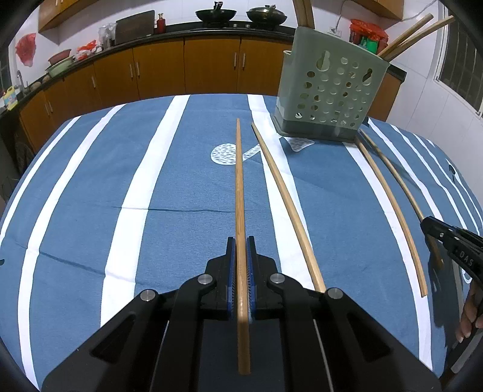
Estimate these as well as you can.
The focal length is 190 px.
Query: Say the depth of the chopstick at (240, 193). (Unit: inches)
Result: 6.3 inches
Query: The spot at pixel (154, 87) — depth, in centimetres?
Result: 111.6 centimetres
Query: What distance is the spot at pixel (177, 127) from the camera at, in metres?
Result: 0.229 metres
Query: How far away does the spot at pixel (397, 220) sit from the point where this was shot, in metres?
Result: 0.155 metres
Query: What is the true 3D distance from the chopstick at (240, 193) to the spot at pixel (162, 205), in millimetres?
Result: 68 millimetres
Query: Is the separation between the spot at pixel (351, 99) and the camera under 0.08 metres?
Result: no
